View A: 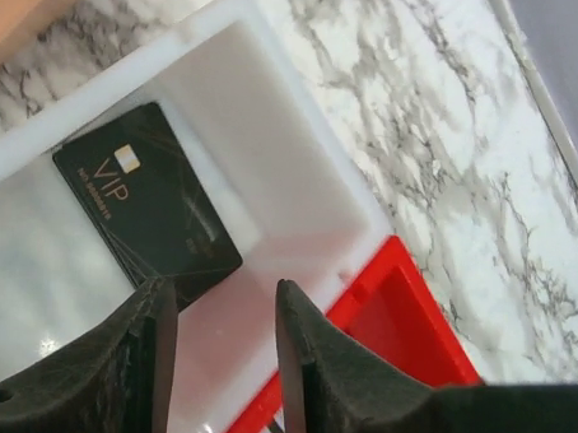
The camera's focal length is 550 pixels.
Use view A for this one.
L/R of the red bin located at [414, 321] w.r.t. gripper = right
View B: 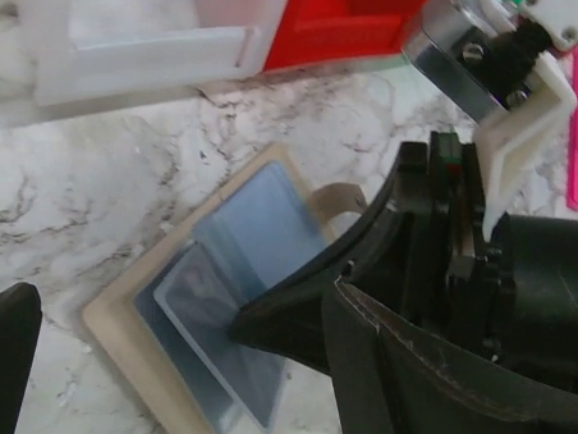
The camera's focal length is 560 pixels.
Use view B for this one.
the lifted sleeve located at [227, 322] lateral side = right
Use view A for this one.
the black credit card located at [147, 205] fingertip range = 118 mm
